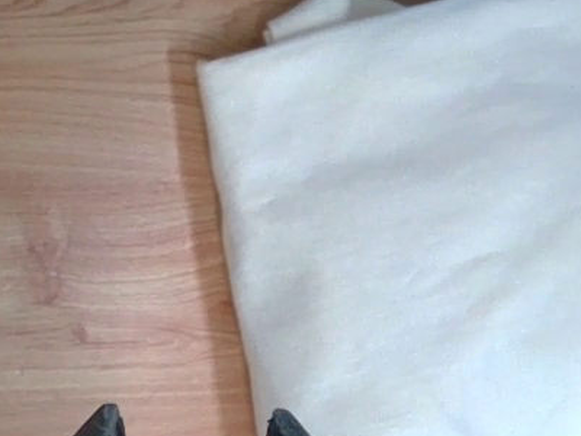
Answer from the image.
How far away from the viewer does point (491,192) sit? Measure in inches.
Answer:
13.9 inches
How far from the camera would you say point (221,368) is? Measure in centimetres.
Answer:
38.1 centimetres
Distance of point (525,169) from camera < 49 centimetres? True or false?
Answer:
true
